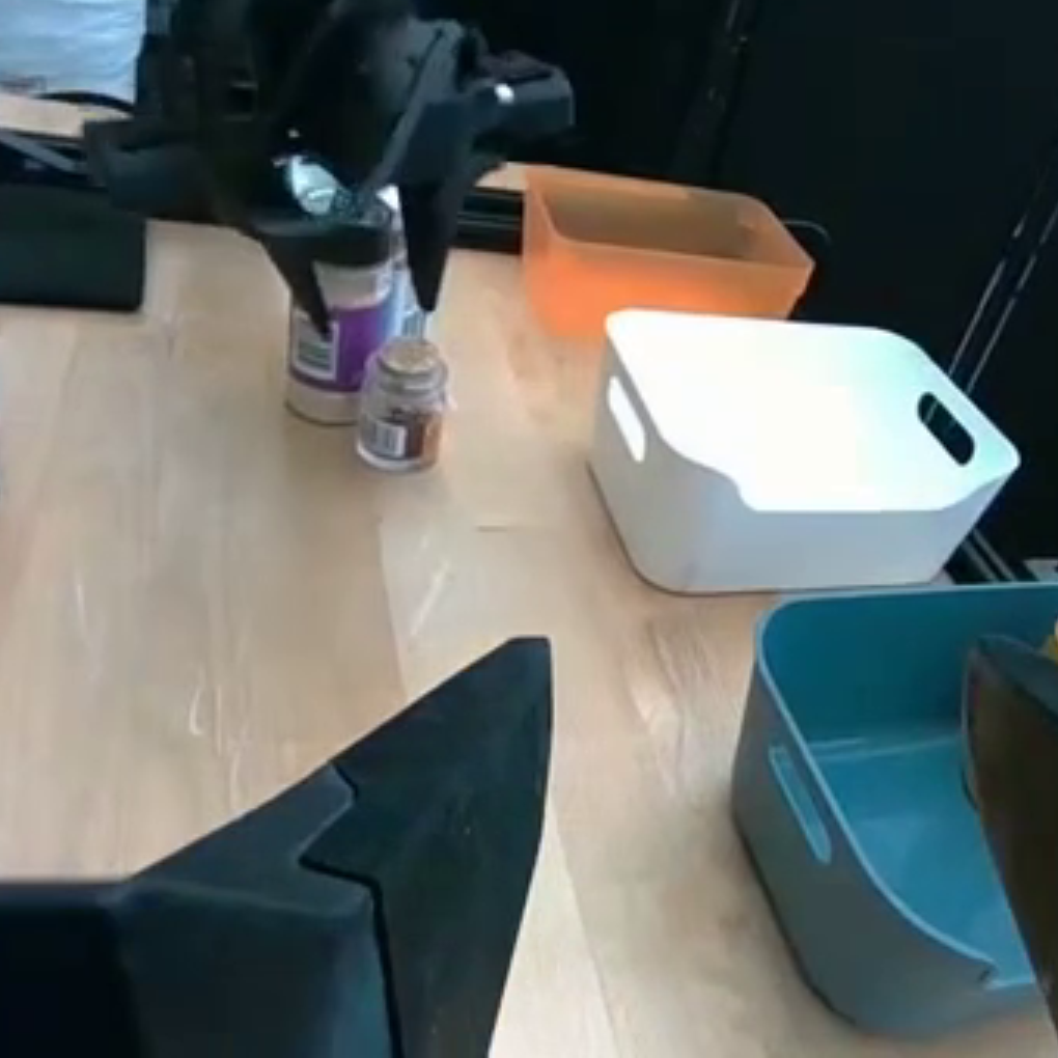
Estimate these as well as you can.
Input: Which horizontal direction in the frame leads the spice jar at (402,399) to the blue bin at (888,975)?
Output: Right
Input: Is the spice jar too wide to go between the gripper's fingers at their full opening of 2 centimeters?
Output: Yes
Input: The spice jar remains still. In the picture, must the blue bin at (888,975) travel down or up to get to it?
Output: Up
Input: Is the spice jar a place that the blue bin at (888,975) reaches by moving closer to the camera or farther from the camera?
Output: Farther
